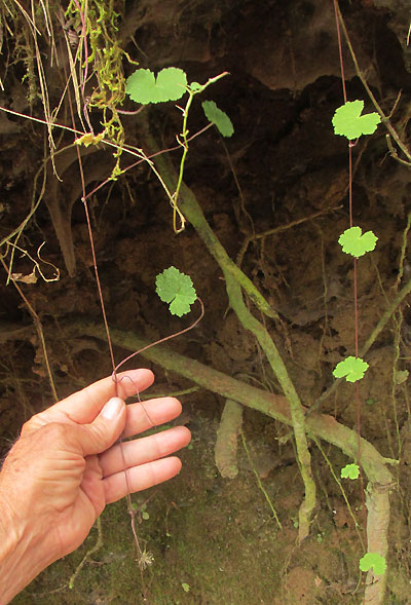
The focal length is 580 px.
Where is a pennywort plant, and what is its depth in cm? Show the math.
Location: (357, 249)
Edge pixels: (344, 88), (365, 569)
Size in pixels = √((365 - 344)² + (569 - 88)²) = 481 px
True size ≈ 35.0 cm
Distance from the camera = focal length × true size / size in pixels = 580 × 35.0 / 481 = 42.2 cm
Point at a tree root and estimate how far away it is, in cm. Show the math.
Location: (284, 416)
Edge pixels: (71, 320), (388, 512)
Size in pixels = √((388 - 71)² + (512 - 320)²) = 371 px
True size ≈ 40.8 cm
Distance from the camera = focal length × true size / size in pixels = 580 × 40.8 / 371 = 63.8 cm
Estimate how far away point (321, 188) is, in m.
0.610
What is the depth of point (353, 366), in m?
0.466
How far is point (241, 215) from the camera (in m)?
0.654
